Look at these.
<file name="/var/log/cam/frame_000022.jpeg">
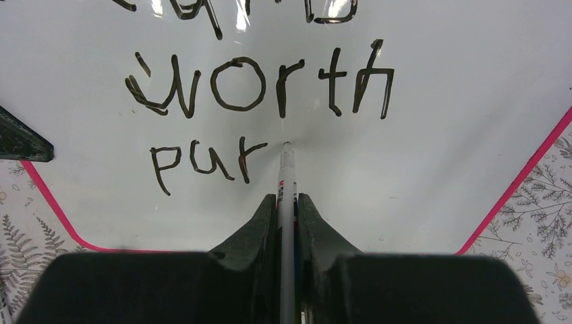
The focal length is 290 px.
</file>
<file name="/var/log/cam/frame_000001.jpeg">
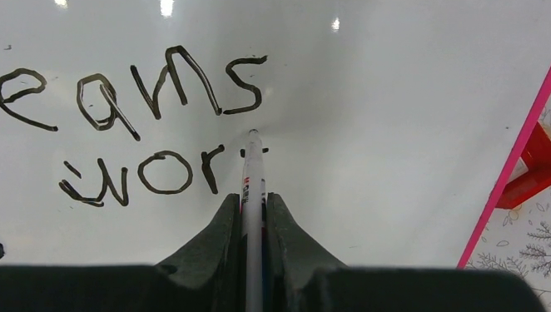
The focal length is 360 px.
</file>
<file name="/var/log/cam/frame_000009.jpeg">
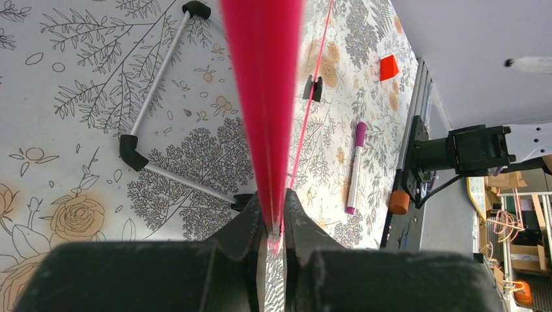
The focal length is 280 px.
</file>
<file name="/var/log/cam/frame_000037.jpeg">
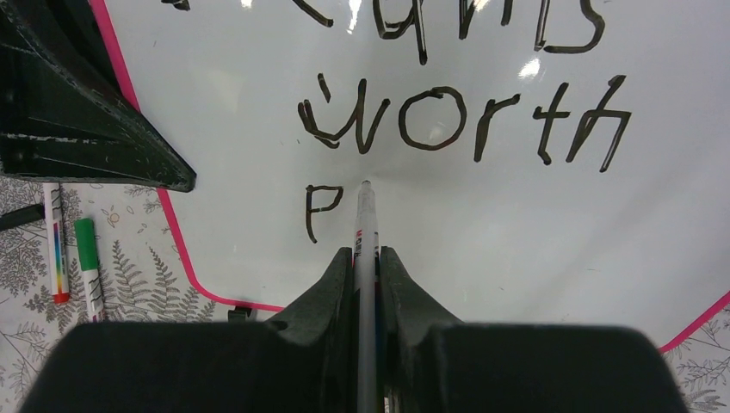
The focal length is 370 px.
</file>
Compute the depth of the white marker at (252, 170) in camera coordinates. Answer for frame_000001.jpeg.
15.4 cm
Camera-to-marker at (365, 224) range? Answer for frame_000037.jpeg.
15.3 cm
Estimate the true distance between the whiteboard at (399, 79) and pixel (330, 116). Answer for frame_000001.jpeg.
3.7 cm
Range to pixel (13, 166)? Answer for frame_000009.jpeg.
15.0 cm
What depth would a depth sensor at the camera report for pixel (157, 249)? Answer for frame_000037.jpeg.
30.5 cm
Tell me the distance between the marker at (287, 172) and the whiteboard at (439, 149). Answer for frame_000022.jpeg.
11.1 cm
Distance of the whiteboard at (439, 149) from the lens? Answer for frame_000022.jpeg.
19.5 cm
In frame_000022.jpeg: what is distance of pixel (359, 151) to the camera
19.5 cm
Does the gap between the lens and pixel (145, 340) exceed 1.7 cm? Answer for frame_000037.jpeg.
yes
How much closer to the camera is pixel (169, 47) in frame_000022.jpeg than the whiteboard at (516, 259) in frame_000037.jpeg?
7.7 cm
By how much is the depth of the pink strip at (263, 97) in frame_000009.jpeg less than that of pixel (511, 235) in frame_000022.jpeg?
26.2 cm
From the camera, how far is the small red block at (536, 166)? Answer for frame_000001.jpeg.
34.8 cm
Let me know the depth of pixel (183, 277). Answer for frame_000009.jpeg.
3.3 cm
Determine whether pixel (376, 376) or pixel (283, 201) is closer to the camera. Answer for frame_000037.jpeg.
pixel (376, 376)
